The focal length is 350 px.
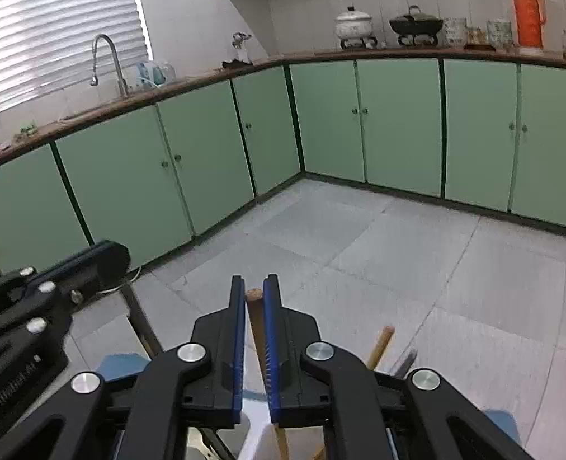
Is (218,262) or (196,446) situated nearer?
(196,446)

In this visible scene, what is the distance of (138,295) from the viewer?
1420 millimetres

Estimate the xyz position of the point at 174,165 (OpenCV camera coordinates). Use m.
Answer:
(-0.496, -0.292, 1.498)

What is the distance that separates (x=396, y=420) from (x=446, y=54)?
157.4 cm

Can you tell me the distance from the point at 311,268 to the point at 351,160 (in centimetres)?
78.8

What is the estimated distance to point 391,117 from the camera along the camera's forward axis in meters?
1.608

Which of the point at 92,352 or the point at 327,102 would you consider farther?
the point at 327,102

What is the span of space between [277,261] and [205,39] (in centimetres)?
155.1

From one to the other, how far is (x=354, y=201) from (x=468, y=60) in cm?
97.8

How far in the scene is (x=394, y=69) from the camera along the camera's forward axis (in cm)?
145.5

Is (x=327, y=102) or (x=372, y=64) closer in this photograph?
(x=372, y=64)

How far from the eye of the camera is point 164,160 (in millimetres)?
1452

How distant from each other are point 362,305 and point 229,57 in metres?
1.871

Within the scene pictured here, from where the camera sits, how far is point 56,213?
116.3 cm

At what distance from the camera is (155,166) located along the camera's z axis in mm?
1431

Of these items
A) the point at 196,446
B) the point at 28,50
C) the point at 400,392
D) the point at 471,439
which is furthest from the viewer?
the point at 28,50

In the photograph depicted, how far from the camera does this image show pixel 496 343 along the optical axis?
916 mm

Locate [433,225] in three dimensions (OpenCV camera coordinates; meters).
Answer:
(0.724, -0.010, 1.546)

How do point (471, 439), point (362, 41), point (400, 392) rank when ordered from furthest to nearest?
point (362, 41)
point (400, 392)
point (471, 439)

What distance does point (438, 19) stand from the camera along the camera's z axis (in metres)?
1.389

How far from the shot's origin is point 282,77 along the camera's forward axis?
6.170ft

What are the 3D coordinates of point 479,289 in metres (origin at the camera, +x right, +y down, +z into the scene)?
(0.744, 0.237, 1.140)

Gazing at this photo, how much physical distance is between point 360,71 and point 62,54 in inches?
62.82
